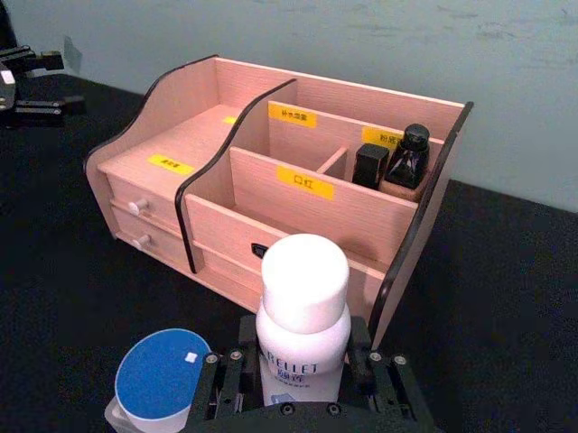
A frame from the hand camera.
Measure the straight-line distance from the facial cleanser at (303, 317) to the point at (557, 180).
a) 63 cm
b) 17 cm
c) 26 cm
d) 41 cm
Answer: d) 41 cm
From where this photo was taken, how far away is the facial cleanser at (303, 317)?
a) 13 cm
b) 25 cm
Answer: a) 13 cm
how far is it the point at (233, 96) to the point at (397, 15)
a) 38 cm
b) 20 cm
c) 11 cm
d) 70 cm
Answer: b) 20 cm
